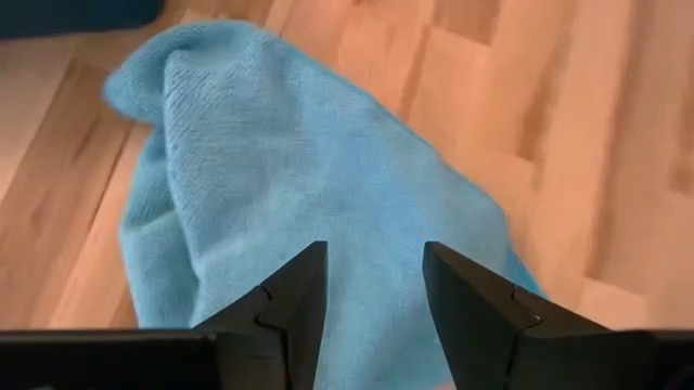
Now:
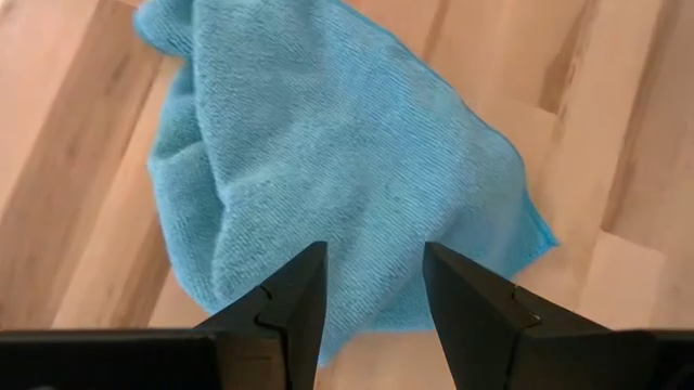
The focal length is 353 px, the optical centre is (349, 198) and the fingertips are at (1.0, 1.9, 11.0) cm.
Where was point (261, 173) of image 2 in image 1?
[238, 245]
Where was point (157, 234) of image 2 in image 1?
[129, 307]
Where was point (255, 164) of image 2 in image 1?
[231, 234]
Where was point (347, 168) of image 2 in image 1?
[327, 236]
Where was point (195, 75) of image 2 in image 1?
[167, 145]
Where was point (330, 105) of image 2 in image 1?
[308, 169]
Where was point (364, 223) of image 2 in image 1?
[347, 296]
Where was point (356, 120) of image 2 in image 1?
[335, 184]
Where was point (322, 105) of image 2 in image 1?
[300, 170]
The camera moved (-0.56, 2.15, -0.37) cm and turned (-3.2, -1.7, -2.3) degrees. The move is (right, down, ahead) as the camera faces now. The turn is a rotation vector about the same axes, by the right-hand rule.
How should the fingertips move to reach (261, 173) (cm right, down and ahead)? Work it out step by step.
In image 1: (238, 245)
Lens distortion: small
With the camera's turn undone = (238, 245) rotated by (3.2, 1.7, 2.3) degrees = (249, 221)
Shift in y = 221 - 173 = 48 px
Pixels from centre = 221 - 198 = 23 px
Depth = (focal length * move down - pixels from centre * move ahead) / shift = (353 * 2.15 - 23 * (-0.37)) / 48 = (758.95 - (-8.51)) / 48 = 767.46 / 48 = 16.0 cm
Right of the camera = (x - centre x) * depth / focal length = (261 - 349) * 16.0 / 353 = -4.0 cm
Down from the camera = (y - centre y) * depth / focal length = (173 - 198) * 16.0 / 353 = -1.1 cm
Offset = (right, down, depth) - fingertips = (-4.0, -1.1, 16.0) - (1.0, 1.9, 11.0) = (-5.0, -3.0, 5.0) cm
Between the fingers? no
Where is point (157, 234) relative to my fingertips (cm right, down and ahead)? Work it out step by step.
In image 1: (129, 307)
Lens distortion: small
With the camera's turn undone = (129, 307) rotated by (3.2, 1.7, 2.3) degrees = (143, 276)
Shift in y = 276 - 234 = 42 px
Pixels from centre = 276 - 198 = 78 px
Depth = (focal length * move down - pixels from centre * move ahead) / shift = (353 * 2.15 - 78 * (-0.37)) / 42 = (758.95 - (-28.86)) / 42 = 787.81 / 42 = 18.8 cm
Right of the camera = (x - centre x) * depth / focal length = (157 - 349) * 18.8 / 353 = -10.2 cm
Down from the camera = (y - centre y) * depth / focal length = (234 - 198) * 18.8 / 353 = 1.9 cm
Offset = (right, down, depth) - fingertips = (-10.2, 1.9, 18.8) - (1.0, 1.9, 11.0) = (-11.2, 0.0, 7.8) cm
Between the fingers? no
